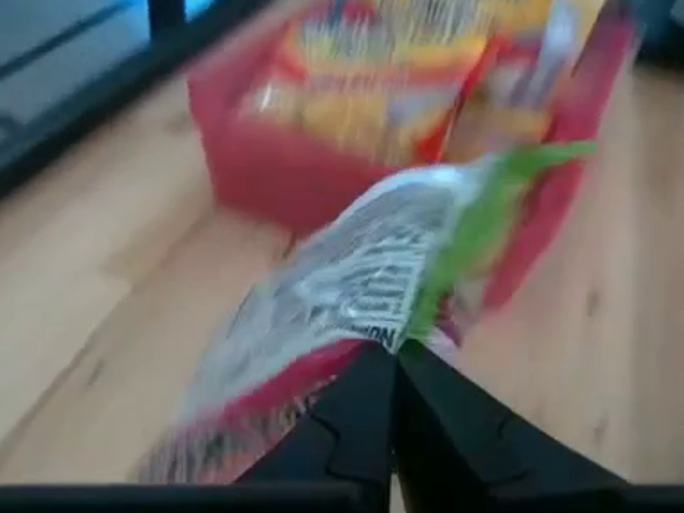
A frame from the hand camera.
[request] Check which of the spot at 0,293 and the spot at 131,95 is farther from the camera.
A) the spot at 131,95
B) the spot at 0,293
[reply] A)
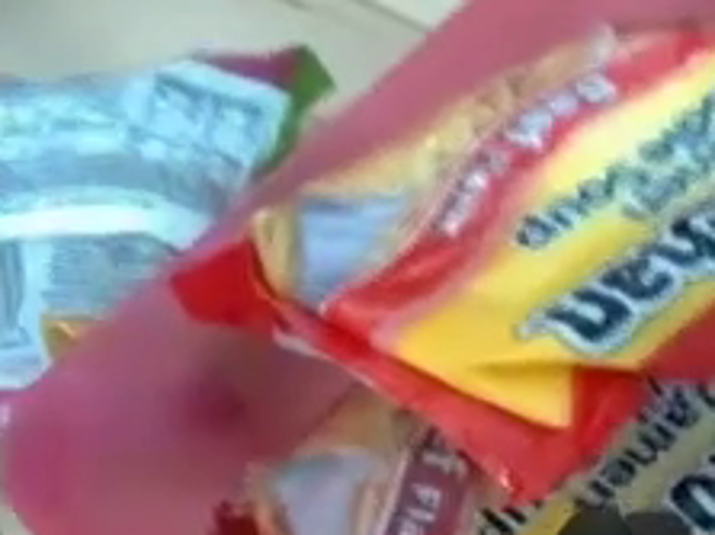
[request] Check which of the spot at 706,408 and the spot at 312,405 is farther from the camera.
A) the spot at 312,405
B) the spot at 706,408
[reply] A)
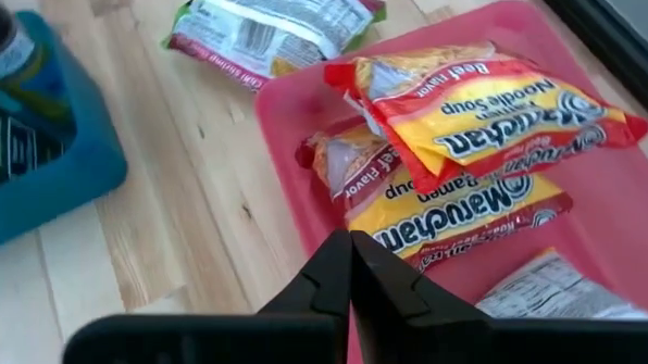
[request] Check which of the spot at 639,59 and the spot at 491,225 is farther from the camera.
A) the spot at 639,59
B) the spot at 491,225
[reply] A)
